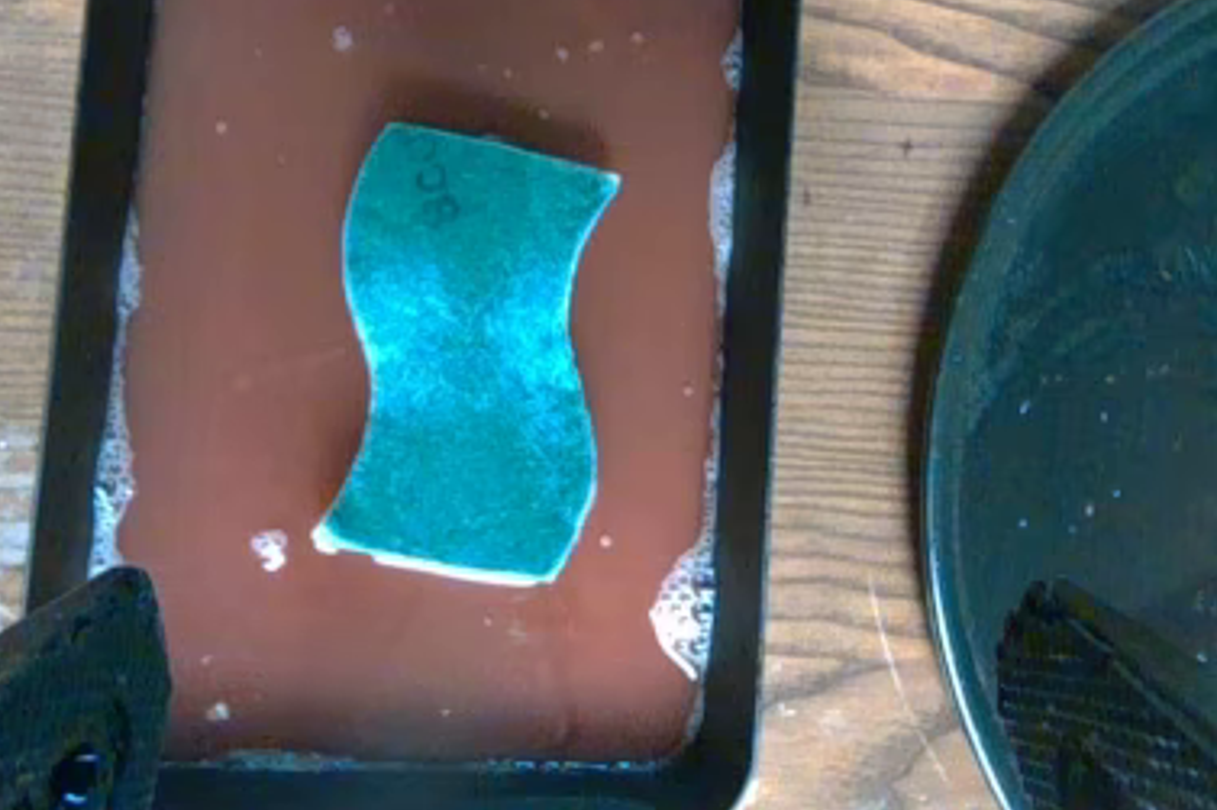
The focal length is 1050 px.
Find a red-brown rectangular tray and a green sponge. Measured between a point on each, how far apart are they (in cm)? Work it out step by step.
Red-brown rectangular tray: at (221, 162), depth ~ 29.7 cm
Green sponge: at (476, 350), depth ~ 28.9 cm
Difference in the image plane ~ 9.0 cm
Depth difference = 29.7 - 28.9 = 0.8 cm
Straight-line distance = sqrt(difference in the image plane**2 + depth difference**2) = sqrt(9.0**2 + 0.8**2) = 9.0 cm
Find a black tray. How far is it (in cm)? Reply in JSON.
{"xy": [1160, 324], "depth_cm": 33.9}
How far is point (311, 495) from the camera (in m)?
0.295
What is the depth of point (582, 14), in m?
0.317
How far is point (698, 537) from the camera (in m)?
0.313
